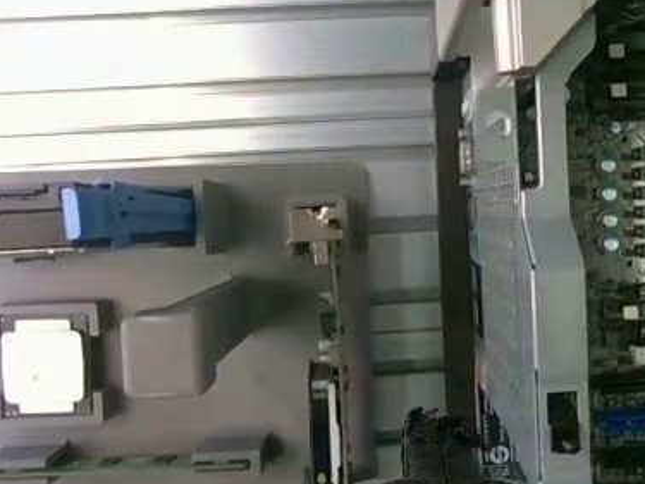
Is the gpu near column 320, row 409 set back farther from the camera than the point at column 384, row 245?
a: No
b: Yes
a
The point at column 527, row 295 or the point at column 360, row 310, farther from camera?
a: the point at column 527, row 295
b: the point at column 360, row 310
b
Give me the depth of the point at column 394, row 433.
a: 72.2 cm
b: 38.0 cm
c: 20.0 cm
b
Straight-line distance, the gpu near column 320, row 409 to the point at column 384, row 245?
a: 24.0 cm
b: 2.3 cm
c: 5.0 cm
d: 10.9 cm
d
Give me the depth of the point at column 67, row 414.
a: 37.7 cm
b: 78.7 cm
a
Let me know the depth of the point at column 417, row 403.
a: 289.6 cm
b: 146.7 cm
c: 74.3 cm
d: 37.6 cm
d
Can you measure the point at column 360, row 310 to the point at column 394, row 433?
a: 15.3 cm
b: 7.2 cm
b
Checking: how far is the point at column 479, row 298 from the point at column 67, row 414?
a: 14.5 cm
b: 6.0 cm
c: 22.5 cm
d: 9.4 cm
c
